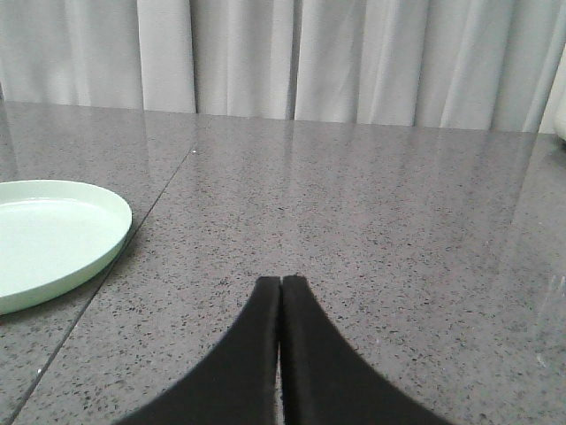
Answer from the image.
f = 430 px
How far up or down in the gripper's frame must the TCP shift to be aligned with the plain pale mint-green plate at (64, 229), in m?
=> 0.088 meters down
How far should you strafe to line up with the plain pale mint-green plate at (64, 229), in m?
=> 0.182 meters to the left
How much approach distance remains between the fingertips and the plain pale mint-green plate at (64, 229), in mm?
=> roughly 238 millimeters
